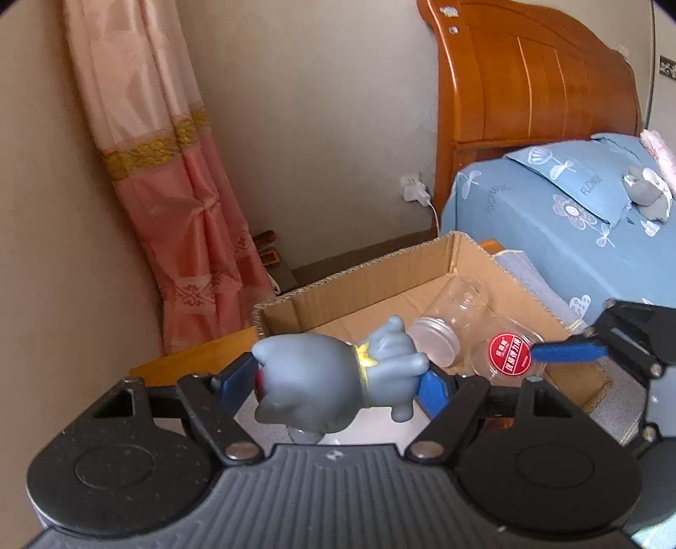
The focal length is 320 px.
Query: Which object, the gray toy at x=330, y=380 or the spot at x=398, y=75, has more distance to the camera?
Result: spot at x=398, y=75
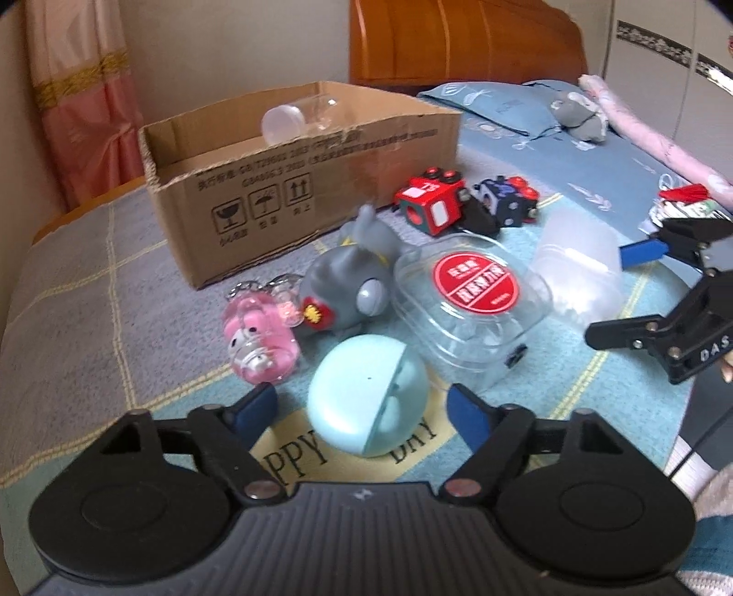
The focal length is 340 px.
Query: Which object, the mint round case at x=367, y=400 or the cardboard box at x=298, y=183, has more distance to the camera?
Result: cardboard box
